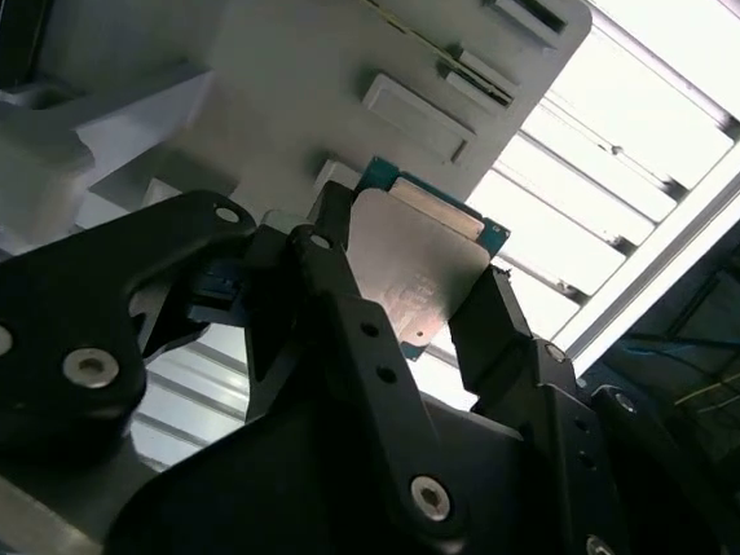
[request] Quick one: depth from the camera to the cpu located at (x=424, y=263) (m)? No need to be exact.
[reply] 0.14m
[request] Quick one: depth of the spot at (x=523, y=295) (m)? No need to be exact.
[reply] 0.31m
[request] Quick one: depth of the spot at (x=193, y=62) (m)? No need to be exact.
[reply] 0.24m
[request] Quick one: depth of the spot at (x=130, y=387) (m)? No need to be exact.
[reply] 0.06m
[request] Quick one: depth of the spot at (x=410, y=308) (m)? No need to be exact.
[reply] 0.15m
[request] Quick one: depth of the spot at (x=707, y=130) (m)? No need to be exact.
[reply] 0.26m
